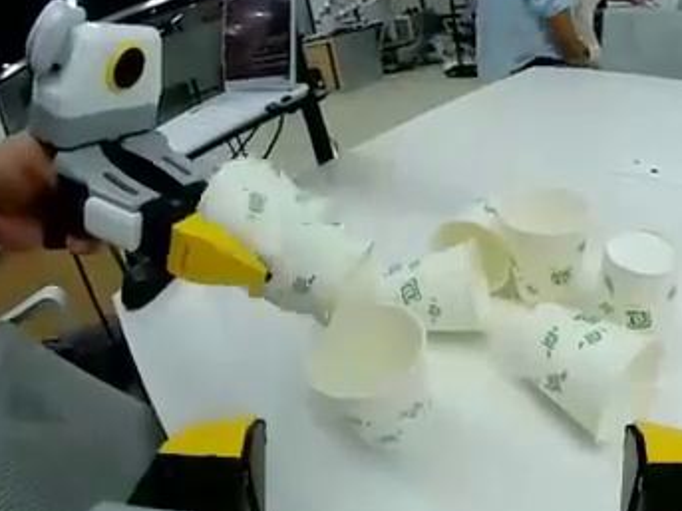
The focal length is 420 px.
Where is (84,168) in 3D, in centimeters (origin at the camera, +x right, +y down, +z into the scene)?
(-14.2, -4.2, 19.2)

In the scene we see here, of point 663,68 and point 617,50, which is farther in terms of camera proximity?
point 617,50

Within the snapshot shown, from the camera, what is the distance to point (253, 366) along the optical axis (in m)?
0.371

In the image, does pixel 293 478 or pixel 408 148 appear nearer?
pixel 293 478

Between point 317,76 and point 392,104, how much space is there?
3138 millimetres

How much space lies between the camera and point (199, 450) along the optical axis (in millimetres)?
91

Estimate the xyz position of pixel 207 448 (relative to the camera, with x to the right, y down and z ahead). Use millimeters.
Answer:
(-35, 47, 92)

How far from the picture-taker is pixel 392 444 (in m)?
0.265

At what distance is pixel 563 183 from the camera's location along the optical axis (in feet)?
1.550

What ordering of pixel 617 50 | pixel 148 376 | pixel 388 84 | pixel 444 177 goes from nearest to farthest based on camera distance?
pixel 148 376 < pixel 444 177 < pixel 617 50 < pixel 388 84

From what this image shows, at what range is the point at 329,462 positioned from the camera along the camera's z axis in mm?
270

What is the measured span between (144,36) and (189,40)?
590.3 centimetres

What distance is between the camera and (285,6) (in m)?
0.523

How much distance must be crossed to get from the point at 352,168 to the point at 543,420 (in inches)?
21.20

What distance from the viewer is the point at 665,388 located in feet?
0.708

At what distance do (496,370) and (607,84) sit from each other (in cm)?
87.3

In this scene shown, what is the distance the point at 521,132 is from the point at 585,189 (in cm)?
24.8

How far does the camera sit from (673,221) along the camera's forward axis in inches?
13.65

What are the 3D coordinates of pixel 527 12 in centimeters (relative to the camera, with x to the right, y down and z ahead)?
(53.0, -73.7, 101.2)

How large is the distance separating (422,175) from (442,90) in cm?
349.4

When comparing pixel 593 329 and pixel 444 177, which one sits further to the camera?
pixel 444 177

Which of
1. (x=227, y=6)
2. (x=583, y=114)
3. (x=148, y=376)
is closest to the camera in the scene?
(x=148, y=376)

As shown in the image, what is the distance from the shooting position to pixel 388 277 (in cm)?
33.3
